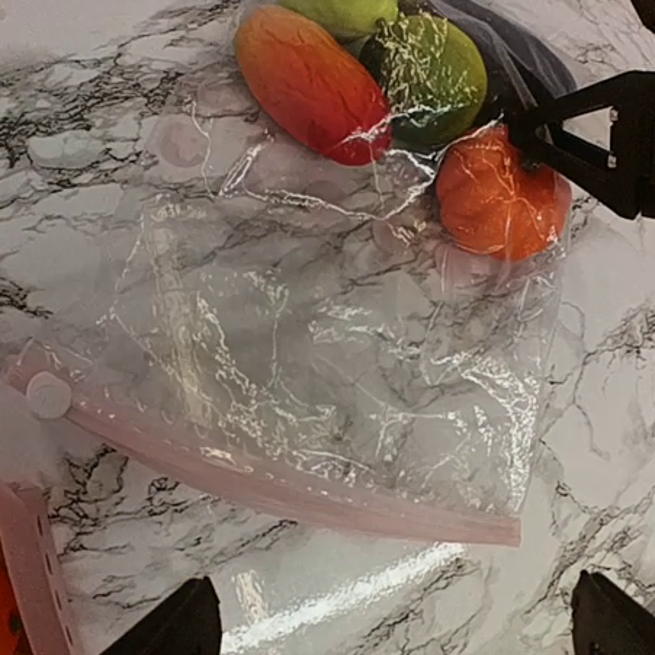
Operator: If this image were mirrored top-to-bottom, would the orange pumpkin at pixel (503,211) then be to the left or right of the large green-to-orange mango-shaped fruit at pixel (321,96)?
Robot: right
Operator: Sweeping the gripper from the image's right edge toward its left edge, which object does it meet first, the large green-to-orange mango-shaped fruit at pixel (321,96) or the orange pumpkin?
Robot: the orange pumpkin
